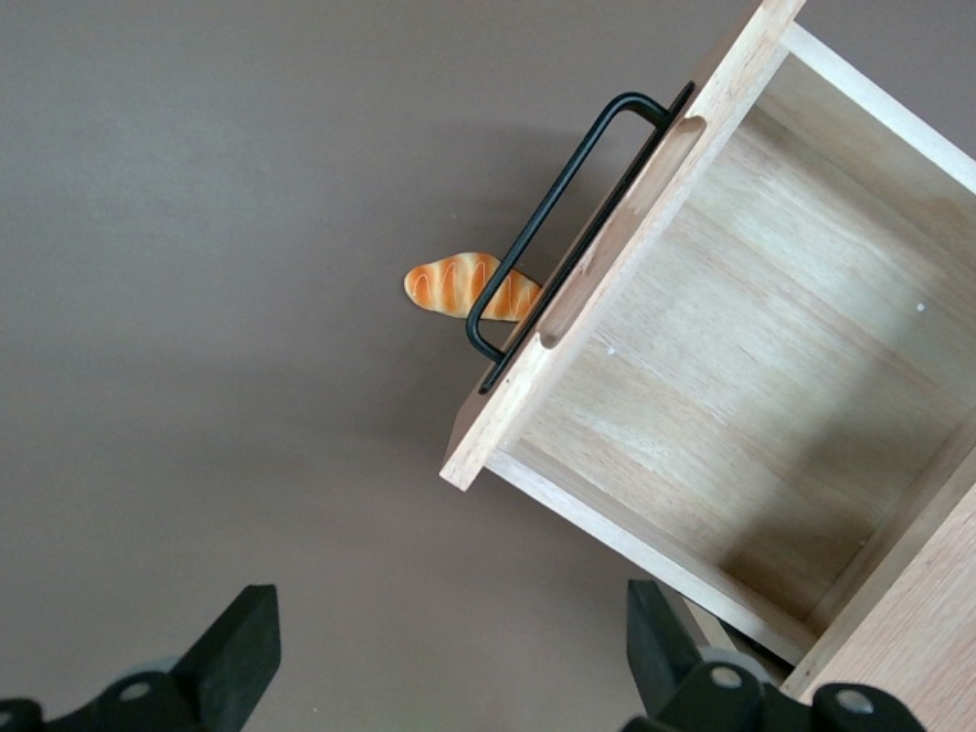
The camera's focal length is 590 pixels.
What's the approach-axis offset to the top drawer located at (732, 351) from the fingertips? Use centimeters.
24.1 cm

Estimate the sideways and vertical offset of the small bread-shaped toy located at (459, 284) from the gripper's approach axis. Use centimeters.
left by 1.6 cm; up by 7.0 cm

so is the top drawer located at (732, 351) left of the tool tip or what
nope

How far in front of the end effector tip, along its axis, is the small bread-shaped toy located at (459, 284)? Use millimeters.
407 mm

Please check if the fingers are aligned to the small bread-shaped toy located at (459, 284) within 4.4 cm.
nope

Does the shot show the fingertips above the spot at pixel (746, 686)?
yep

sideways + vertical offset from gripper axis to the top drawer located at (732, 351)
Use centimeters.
right by 17.5 cm; up by 2.8 cm

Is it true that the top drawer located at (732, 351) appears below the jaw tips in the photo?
nope

